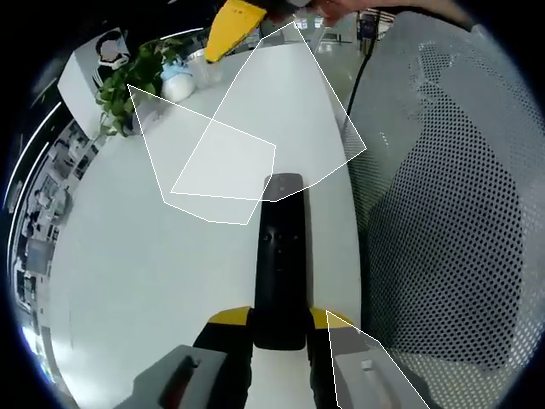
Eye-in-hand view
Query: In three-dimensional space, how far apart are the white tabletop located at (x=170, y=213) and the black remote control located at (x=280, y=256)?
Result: 162 millimetres
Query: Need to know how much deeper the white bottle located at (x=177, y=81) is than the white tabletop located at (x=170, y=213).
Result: 174 millimetres
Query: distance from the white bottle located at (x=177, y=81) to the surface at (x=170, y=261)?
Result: 555 millimetres
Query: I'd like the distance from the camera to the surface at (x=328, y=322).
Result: 82 millimetres
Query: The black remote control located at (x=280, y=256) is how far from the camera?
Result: 119 millimetres
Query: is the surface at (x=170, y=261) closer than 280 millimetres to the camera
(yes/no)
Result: yes
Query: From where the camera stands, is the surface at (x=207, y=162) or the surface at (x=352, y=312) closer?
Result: the surface at (x=352, y=312)
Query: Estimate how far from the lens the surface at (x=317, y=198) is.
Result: 170 millimetres
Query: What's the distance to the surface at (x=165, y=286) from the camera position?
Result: 152 millimetres
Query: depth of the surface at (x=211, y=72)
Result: 393 millimetres
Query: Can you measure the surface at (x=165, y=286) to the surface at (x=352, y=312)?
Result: 181 millimetres
